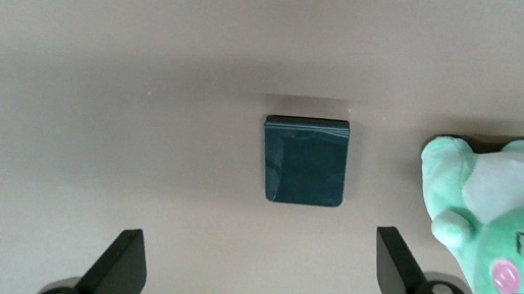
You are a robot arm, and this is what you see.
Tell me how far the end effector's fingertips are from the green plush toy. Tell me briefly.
The gap is 140 millimetres.

